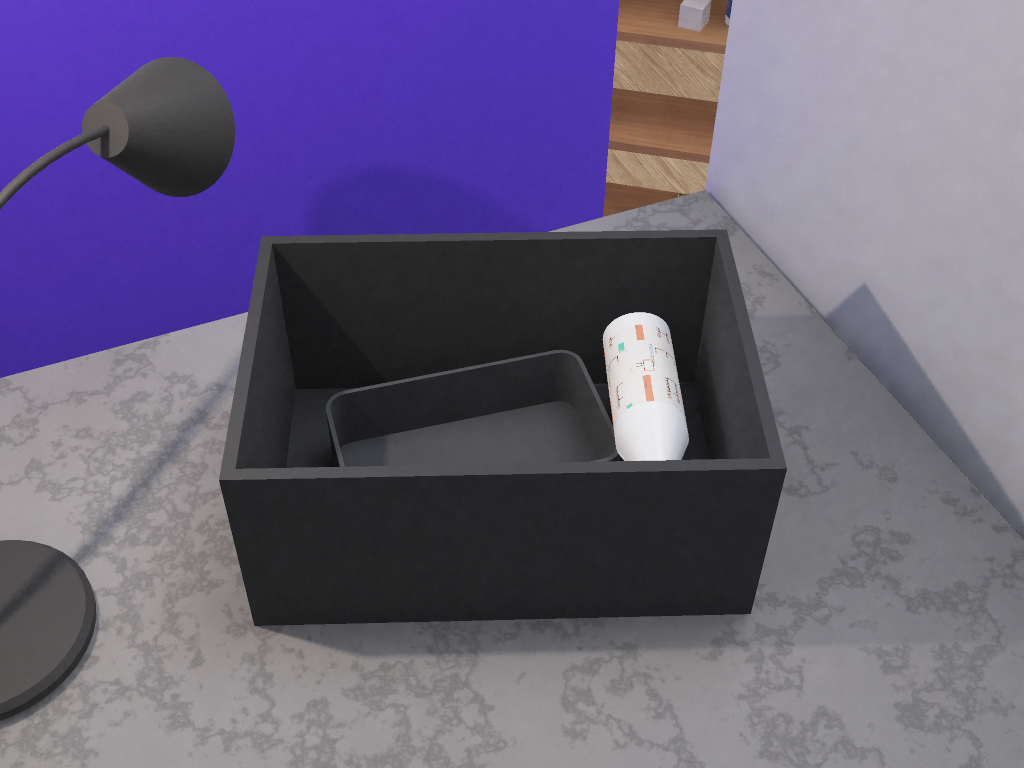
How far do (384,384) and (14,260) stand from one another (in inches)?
21.19

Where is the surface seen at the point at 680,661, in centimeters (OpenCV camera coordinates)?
(12.6, 20.7, 92.6)

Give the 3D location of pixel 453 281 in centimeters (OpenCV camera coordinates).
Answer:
(-4.9, -8.6, 103.7)

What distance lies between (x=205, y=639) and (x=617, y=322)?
0.412m

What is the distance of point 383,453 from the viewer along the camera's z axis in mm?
1062

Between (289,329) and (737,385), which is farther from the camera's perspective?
(289,329)

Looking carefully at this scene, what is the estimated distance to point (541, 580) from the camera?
916mm

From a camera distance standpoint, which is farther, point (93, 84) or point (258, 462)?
point (93, 84)

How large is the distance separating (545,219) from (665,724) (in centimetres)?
85.8

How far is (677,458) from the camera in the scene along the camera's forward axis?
0.947 meters

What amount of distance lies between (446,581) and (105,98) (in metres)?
0.433

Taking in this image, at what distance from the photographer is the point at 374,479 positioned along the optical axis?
830mm

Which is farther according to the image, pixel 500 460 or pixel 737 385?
pixel 500 460

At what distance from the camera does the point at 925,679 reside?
3.008 ft

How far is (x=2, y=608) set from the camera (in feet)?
3.060

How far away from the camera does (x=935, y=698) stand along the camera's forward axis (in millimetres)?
906

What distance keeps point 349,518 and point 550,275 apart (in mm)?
293

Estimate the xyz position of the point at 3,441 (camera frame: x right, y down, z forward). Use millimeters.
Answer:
(-441, 50, 1076)

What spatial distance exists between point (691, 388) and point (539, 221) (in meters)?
0.545

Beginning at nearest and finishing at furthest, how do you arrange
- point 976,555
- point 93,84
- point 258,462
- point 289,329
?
point 258,462
point 976,555
point 289,329
point 93,84

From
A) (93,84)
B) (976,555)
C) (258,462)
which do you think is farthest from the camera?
(93,84)

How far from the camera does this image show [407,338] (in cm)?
108.1

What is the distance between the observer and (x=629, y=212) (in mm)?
1314
